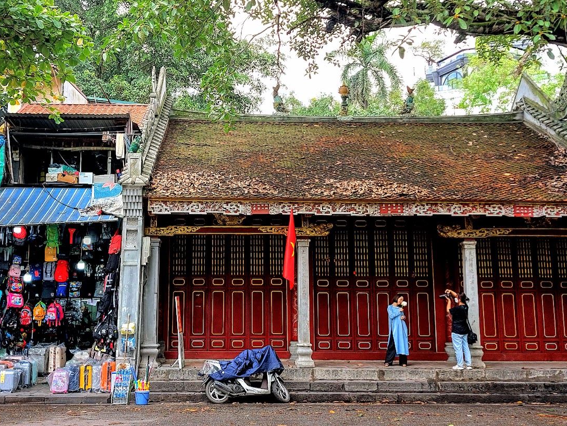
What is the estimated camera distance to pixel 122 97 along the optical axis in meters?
25.9

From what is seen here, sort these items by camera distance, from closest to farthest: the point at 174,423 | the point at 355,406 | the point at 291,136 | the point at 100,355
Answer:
the point at 174,423 < the point at 355,406 < the point at 100,355 < the point at 291,136

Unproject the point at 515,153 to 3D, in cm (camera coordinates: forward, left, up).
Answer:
(1447, -574, 148)

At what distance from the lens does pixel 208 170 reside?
502 inches

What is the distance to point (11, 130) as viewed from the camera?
14.7 m

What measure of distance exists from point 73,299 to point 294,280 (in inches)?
211

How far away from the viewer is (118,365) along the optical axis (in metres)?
10.8

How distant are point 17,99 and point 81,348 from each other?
585 cm

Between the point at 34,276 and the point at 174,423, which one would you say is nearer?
the point at 174,423

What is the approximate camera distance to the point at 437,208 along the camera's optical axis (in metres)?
11.7

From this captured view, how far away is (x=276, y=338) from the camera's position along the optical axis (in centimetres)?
1335

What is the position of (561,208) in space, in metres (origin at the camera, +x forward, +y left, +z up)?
(11.84, -5.63, 0.08)

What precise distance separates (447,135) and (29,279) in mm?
11309

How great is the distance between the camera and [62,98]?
10523 mm

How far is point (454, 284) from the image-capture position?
1339cm

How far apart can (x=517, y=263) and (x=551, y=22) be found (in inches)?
274

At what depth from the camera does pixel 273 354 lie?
10203 millimetres

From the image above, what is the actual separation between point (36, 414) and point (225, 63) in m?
7.29

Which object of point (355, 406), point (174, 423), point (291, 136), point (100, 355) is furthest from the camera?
point (291, 136)

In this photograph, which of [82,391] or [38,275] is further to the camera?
[38,275]

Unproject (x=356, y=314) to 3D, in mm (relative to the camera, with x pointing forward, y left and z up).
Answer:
(13468, -1717, -2398)

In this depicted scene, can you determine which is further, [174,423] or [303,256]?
[303,256]

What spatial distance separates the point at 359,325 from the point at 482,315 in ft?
9.53
